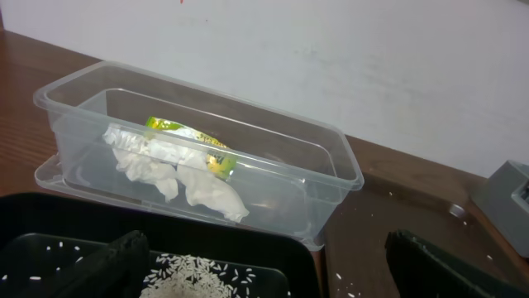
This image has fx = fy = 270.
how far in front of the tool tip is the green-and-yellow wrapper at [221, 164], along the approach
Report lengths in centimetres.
Looks like 15.8 cm.
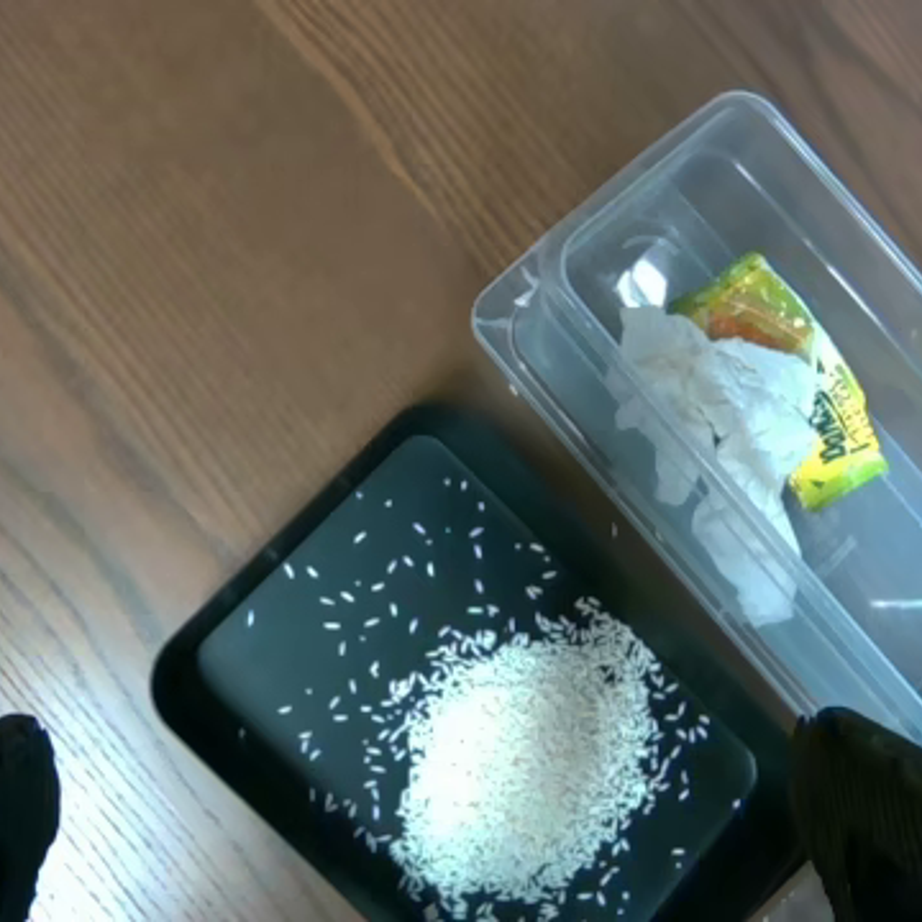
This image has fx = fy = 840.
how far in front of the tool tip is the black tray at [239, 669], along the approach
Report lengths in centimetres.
Looks like 23.6 cm.
